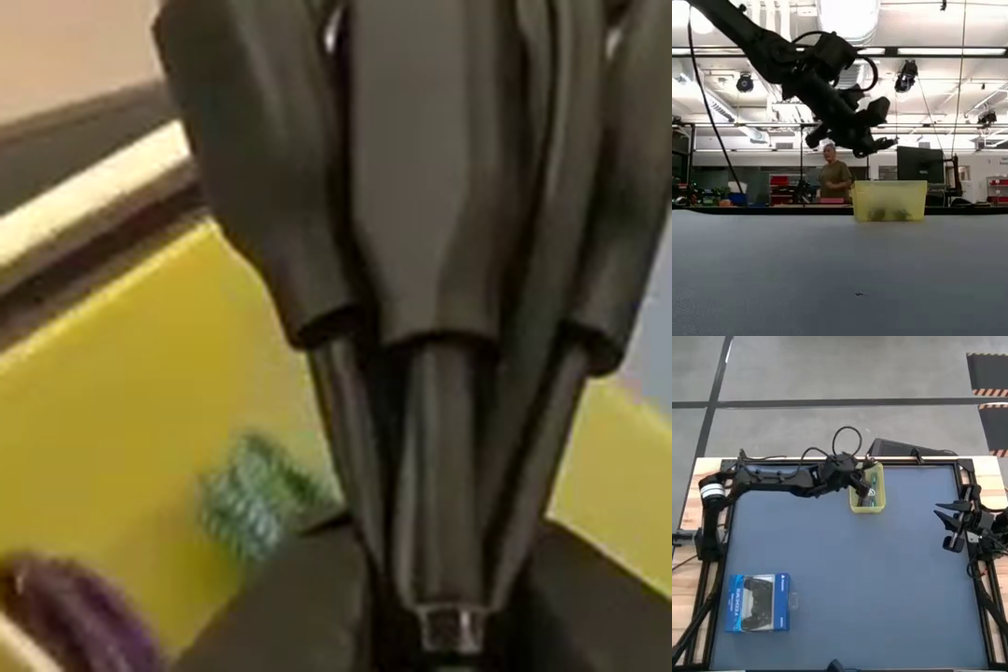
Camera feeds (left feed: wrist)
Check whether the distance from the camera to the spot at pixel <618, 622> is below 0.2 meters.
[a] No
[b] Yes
[b]
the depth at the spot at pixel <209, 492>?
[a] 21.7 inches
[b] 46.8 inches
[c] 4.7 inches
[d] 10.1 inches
[d]
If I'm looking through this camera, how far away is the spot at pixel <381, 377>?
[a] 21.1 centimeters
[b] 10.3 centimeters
[b]
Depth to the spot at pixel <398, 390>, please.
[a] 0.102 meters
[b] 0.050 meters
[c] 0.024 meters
[a]
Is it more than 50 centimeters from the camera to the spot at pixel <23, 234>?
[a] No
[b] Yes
[a]
